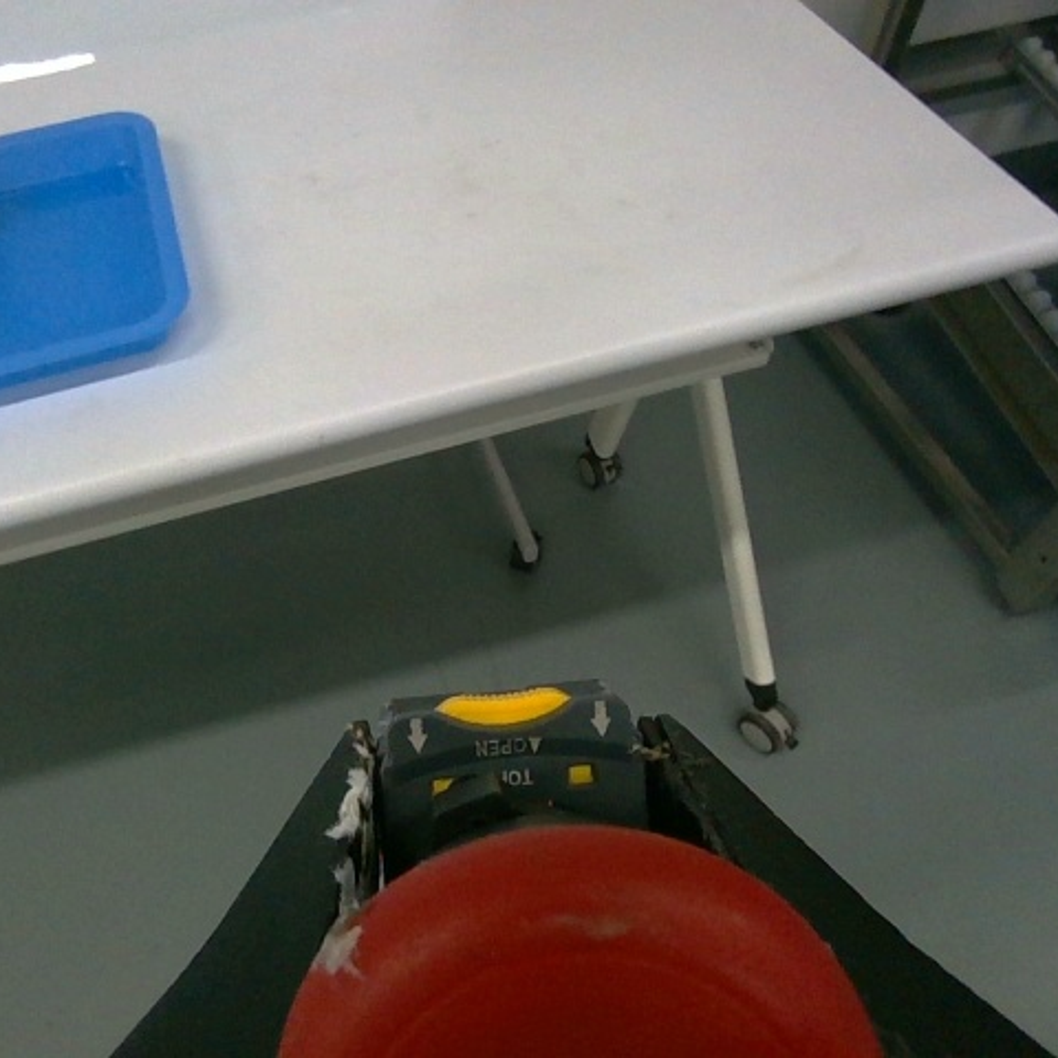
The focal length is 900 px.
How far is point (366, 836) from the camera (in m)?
0.08
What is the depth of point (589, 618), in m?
1.25
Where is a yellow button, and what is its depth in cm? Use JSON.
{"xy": [490, 710], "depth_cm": 9.0}
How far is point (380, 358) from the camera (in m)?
0.54
